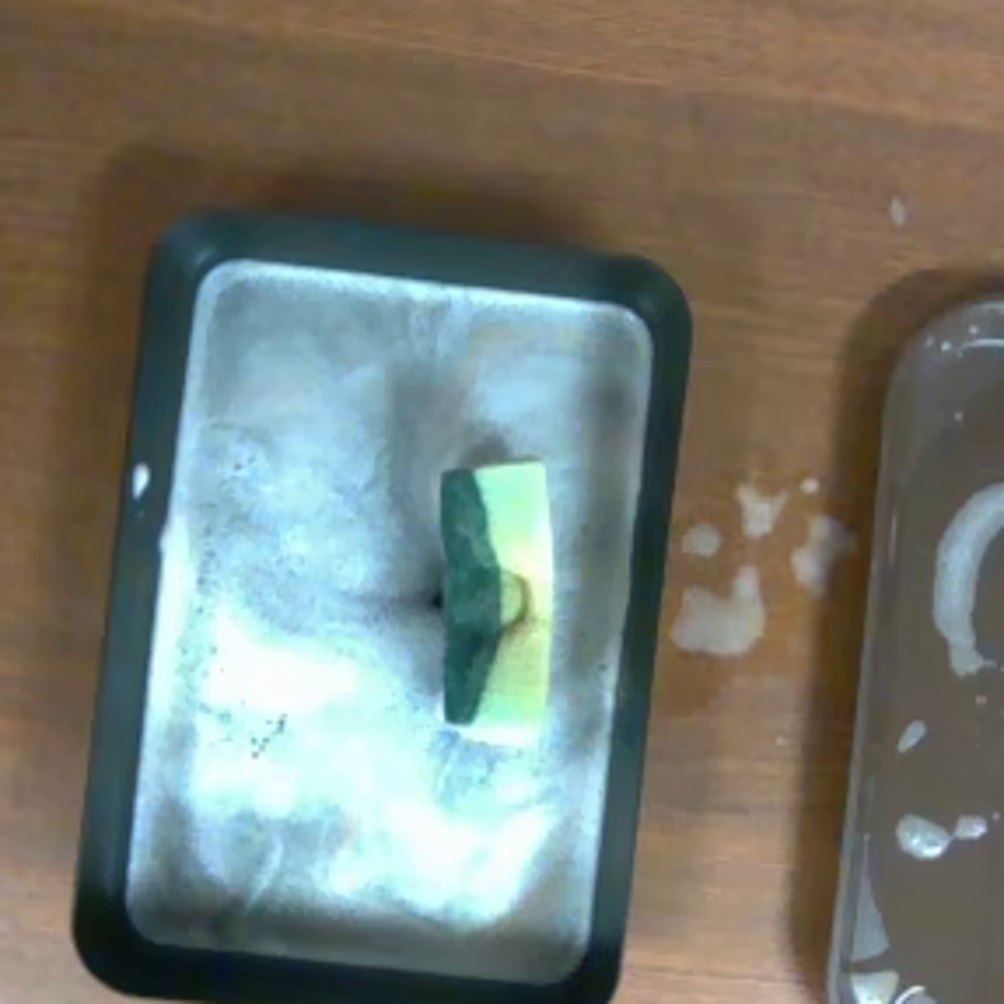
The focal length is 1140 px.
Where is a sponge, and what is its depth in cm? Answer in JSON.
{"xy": [498, 540], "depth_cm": 38.1}
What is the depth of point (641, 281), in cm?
40.6
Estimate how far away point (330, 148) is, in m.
0.430
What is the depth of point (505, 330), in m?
0.426
